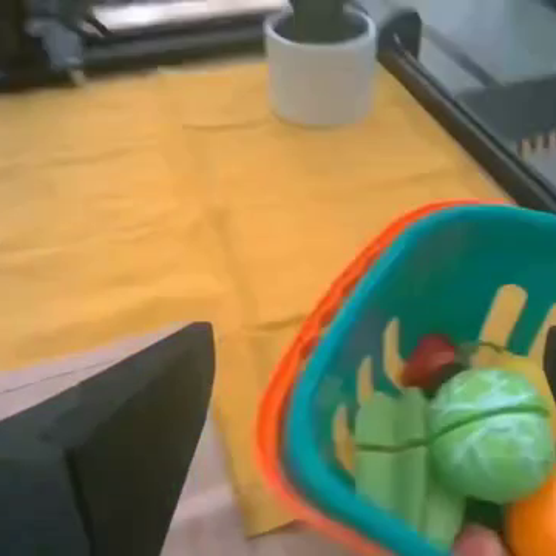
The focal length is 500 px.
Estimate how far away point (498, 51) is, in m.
2.536
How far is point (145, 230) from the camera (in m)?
0.357
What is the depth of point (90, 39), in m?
0.534
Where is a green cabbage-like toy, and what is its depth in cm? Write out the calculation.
Location: (493, 445)
Edge pixels: (492, 369), (492, 501)
Size in the image = 501 - 369 = 132 px
True size ~ 5.0 cm
Depth = focal length * true size / size in the image = 500 * 5.0 / 132 = 18.9 cm
